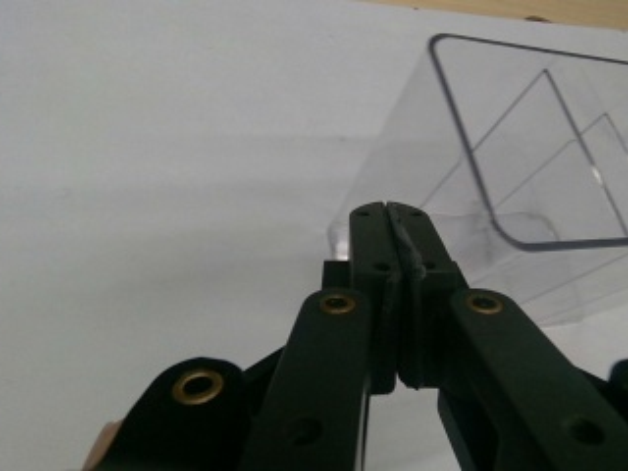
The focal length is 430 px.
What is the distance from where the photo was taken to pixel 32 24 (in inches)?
8.09

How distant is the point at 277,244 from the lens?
18.2 centimetres

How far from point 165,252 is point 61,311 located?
0.039 m

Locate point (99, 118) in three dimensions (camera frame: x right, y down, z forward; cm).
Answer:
(-9.1, -5.0, 19.1)

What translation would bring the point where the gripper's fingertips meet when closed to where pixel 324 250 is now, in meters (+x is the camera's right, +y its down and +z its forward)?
(-0.016, 0.004, 0.076)

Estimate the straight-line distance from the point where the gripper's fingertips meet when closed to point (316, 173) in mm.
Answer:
100

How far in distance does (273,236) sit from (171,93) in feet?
0.283

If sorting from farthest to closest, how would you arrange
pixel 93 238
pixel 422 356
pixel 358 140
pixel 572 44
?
pixel 572 44
pixel 358 140
pixel 93 238
pixel 422 356

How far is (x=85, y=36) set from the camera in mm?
209

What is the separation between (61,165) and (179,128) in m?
0.049

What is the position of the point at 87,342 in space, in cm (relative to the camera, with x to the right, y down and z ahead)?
(-7.6, 3.6, 15.1)

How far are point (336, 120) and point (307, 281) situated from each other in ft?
0.298

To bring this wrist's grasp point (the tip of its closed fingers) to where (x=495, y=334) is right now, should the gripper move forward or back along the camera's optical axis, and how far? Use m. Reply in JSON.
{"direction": "back", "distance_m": 0.046}

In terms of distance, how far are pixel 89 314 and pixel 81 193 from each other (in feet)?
0.163

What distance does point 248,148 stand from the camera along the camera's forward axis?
7.92 inches

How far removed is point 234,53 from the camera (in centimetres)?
22.5

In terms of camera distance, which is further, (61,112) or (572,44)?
(572,44)

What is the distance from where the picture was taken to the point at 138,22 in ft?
0.724

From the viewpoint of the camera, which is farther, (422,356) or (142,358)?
(142,358)

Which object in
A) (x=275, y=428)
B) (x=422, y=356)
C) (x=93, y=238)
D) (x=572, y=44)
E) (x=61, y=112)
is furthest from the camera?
(x=572, y=44)

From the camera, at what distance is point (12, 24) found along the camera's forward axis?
0.203 meters

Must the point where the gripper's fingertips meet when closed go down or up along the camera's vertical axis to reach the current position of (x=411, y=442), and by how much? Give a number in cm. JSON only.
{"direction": "down", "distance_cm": 7.6}

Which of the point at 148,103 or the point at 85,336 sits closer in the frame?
the point at 85,336

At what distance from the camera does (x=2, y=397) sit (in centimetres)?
13.9

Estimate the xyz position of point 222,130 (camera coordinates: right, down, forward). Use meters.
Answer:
(-0.042, -0.049, 0.202)

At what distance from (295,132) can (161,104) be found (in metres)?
0.062

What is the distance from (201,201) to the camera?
0.603 feet
